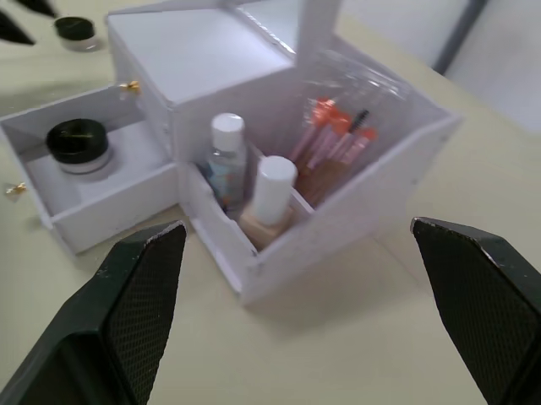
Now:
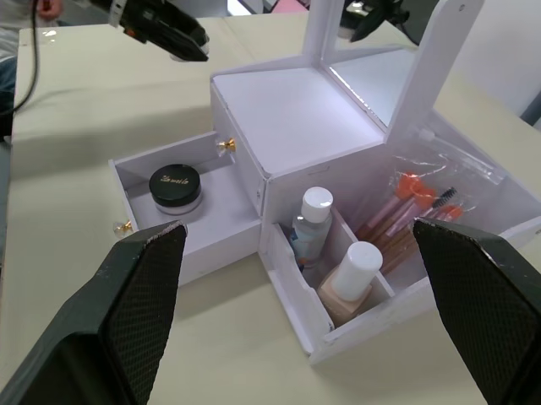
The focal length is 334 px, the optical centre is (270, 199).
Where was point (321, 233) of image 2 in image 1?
[237, 163]
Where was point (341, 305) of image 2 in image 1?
[263, 231]
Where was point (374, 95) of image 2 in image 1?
[282, 28]
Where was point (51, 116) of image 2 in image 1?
out of view
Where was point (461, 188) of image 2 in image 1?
[372, 108]
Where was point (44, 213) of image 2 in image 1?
out of view
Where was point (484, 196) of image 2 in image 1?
[394, 113]
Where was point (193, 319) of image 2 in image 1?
hidden
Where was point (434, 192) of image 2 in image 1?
[348, 116]
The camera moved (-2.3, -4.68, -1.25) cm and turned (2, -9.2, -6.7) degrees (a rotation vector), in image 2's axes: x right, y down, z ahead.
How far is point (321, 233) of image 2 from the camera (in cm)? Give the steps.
Match in image 1: (237, 163)
Lens distortion: small
Corrected for the turn = (237, 163) rotated by (-2, 9.2, 6.7) degrees = (294, 174)
Disparity in y = 174 - 233 = -59 px
Pixels from centre = 174 - 199 = -25 px
Depth = (focal length * move down - pixels from centre * move ahead) / disparity = (334 * (-4.68) - (-25) * (-1.25)) / (-59) = (-1563.12 - 31.25) / (-59) = -1594.37 / (-59) = 27.0 cm
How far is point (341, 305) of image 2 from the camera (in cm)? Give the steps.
Match in image 1: (263, 231)
Lens distortion: small
Corrected for the turn = (263, 231) rotated by (-2, 9.2, 6.7) degrees = (312, 245)
Disparity in y = 245 - 305 = -60 px
Pixels from centre = 245 - 199 = 46 px
Depth = (focal length * move down - pixels from centre * move ahead) / disparity = (334 * (-4.68) - 46 * (-1.25)) / (-60) = (-1563.12 - (-57.5)) / (-60) = -1505.62 / (-60) = 25.1 cm
